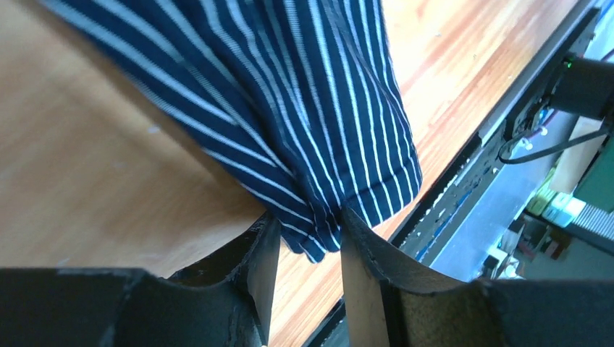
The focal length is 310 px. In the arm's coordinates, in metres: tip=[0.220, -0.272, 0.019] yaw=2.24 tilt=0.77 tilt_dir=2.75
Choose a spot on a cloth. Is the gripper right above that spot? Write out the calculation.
Cloth: at (265, 71)
Going straight down, the gripper lands at: (309, 213)
Gap right in the picture ~ -0.017 m
Gap up in the picture ~ 0.067 m
Picture right, in the arm's axes = (cos(yaw), sin(yaw)) = (cos(2.24), sin(2.24)) = (-0.620, 0.784)
Picture up, in the arm's axes = (-sin(yaw), cos(yaw)) = (-0.784, -0.620)
Move = gap right * picture right + gap up * picture up = -0.017 * (-0.620, 0.784) + 0.067 * (-0.784, -0.620) = (-0.042, -0.055) m
New position = tip + move = (0.220, -0.272) + (-0.042, -0.055) = (0.178, -0.327) m
Distance to move = sqrt((-0.042)**2 + (-0.055)**2) = 0.069 m
Lined up (within 0.02 m)? 0.069 >= 0.02, so no
